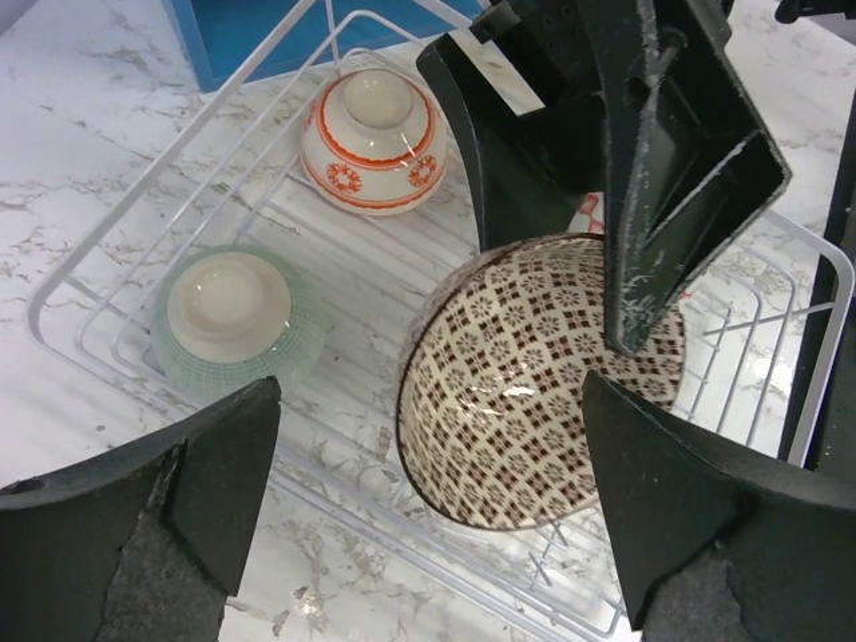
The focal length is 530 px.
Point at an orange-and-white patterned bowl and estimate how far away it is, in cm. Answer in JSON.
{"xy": [372, 147], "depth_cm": 35.1}
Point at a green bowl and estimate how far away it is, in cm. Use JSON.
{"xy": [203, 380], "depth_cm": 30.8}
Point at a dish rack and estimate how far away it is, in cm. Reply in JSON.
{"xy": [228, 183], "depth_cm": 40.1}
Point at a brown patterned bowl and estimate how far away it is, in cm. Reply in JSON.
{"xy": [503, 344], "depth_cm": 21.0}
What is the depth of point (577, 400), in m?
0.220
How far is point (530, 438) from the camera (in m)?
0.222
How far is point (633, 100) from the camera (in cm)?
15.5
